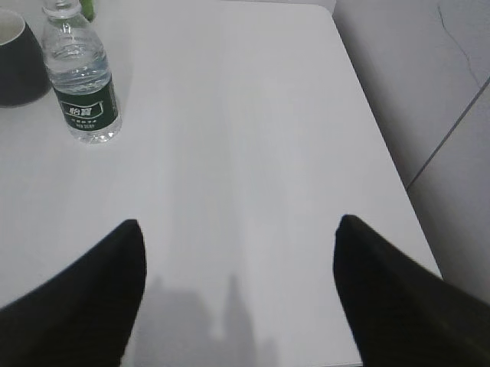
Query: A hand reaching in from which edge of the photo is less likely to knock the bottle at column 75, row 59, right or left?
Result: right
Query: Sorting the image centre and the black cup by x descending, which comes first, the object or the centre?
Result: the centre
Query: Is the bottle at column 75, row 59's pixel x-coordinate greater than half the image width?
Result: no
